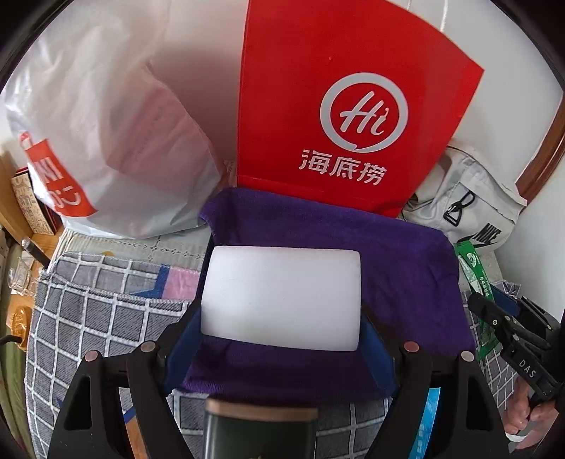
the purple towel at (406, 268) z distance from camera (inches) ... 10.5
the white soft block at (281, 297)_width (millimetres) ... 48
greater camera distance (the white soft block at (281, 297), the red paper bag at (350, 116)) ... red paper bag
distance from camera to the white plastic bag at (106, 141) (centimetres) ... 9.4
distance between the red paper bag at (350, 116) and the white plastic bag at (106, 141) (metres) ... 0.194
